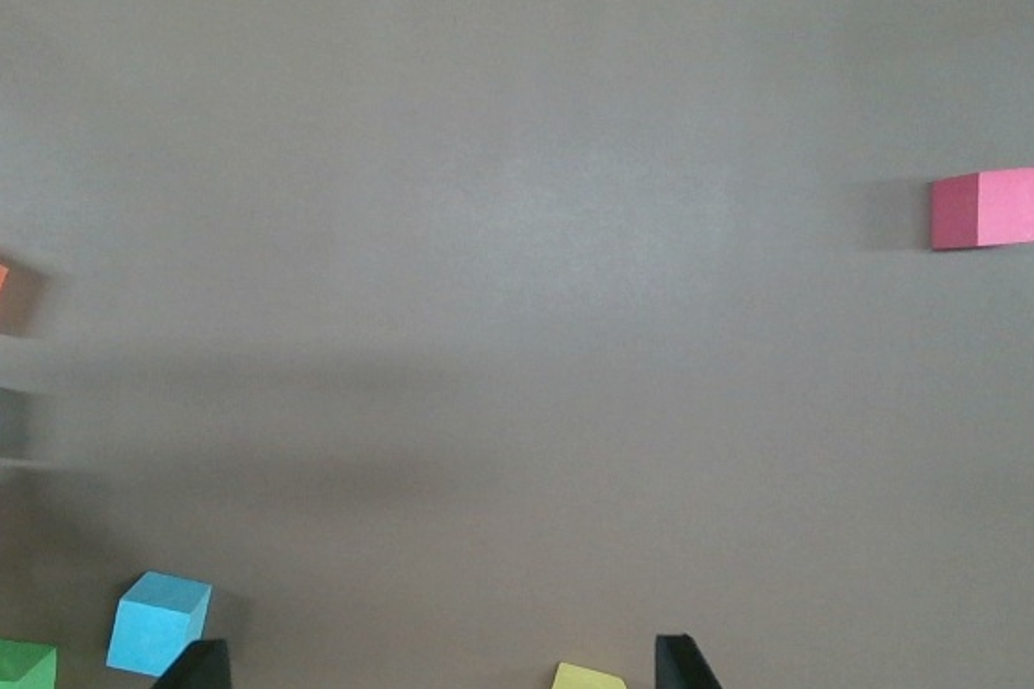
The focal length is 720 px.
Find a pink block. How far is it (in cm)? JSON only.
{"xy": [995, 207], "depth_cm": 57.9}
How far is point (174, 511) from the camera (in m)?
0.642
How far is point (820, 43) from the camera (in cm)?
61.3
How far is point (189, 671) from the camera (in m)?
0.130
